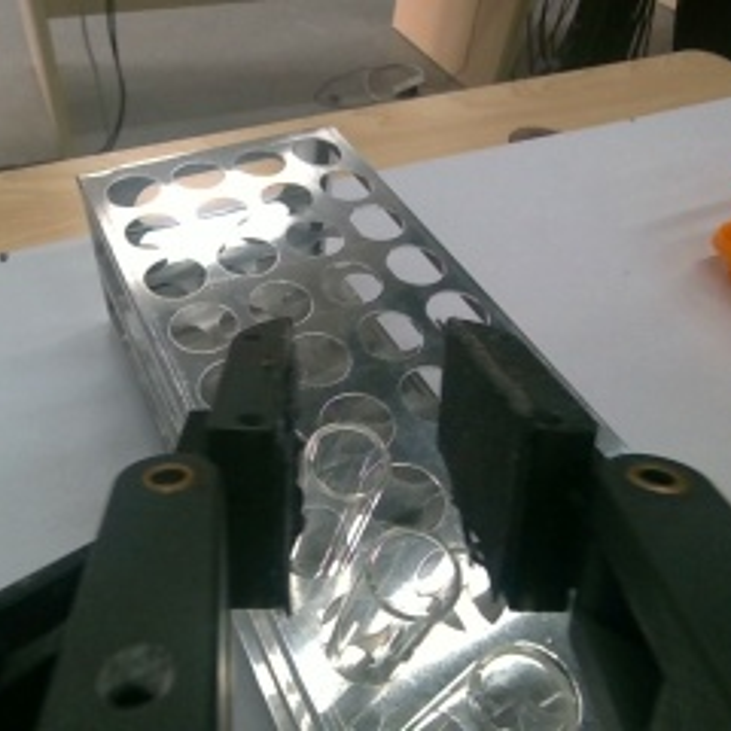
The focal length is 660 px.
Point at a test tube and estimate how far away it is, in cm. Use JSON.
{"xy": [403, 595], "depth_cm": 13.8}
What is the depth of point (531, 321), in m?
0.304
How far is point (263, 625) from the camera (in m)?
0.132
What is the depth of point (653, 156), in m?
0.407
